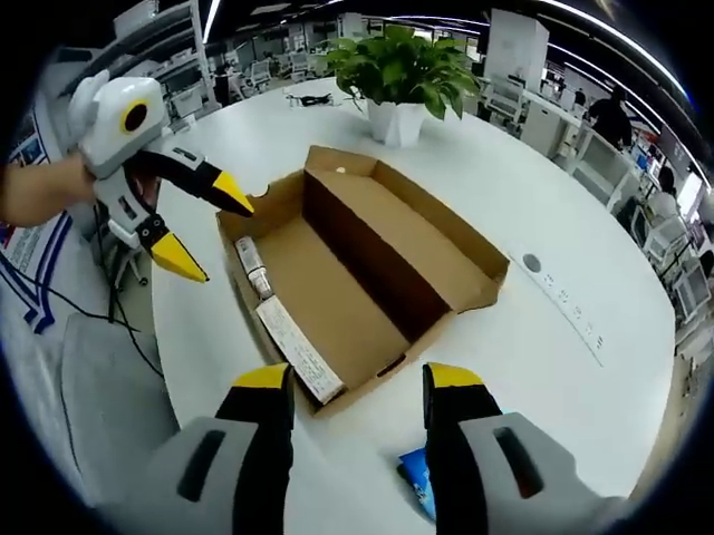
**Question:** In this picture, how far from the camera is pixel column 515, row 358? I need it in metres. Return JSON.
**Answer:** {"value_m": 0.24}

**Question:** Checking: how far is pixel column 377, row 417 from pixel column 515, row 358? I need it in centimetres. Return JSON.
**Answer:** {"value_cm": 20}

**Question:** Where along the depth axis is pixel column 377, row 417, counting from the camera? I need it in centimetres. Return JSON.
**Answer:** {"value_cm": 22}

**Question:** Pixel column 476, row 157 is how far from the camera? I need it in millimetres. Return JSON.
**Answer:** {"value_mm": 537}

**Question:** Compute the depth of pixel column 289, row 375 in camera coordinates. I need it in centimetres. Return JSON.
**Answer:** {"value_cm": 10}

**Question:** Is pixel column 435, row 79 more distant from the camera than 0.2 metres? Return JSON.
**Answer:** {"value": true}

